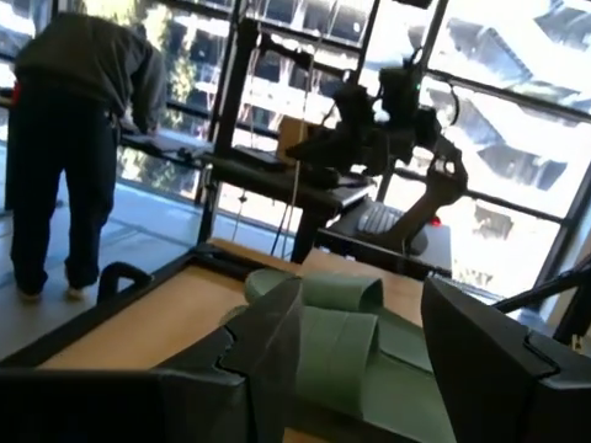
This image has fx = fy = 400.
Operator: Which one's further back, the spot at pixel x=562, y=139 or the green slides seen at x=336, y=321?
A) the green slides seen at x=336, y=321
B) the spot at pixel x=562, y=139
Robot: B
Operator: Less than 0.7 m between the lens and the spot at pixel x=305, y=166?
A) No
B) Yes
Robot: A
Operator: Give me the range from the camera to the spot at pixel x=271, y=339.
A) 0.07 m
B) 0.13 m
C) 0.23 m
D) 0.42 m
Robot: A
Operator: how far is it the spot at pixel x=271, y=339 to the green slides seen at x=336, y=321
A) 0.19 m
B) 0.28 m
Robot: B
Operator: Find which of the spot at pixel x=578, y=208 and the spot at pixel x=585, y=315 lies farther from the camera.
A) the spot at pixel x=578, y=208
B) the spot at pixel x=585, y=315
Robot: A
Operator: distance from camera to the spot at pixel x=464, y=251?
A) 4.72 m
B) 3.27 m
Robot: B
